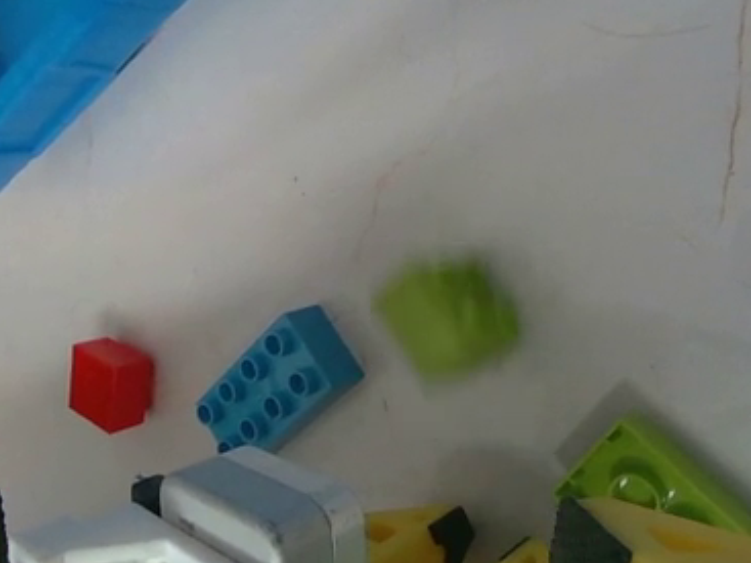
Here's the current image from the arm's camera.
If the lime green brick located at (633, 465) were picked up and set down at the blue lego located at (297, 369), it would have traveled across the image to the left.
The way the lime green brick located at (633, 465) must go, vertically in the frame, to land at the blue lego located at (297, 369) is up.
